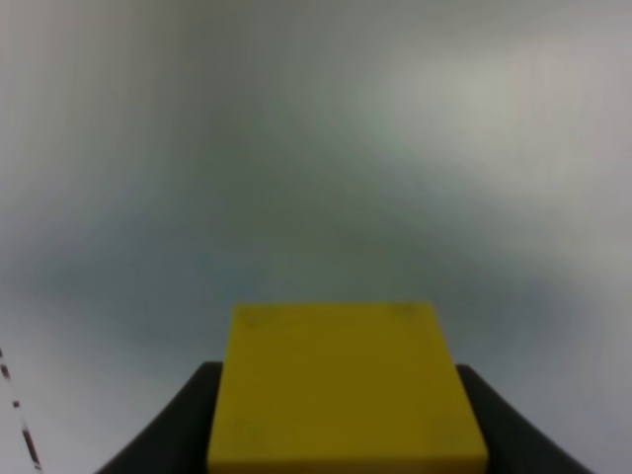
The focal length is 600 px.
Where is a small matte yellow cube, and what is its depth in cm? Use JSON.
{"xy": [332, 387], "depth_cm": 10.0}
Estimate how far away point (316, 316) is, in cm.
11.5
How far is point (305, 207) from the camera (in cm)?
14.8
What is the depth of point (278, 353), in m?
0.11
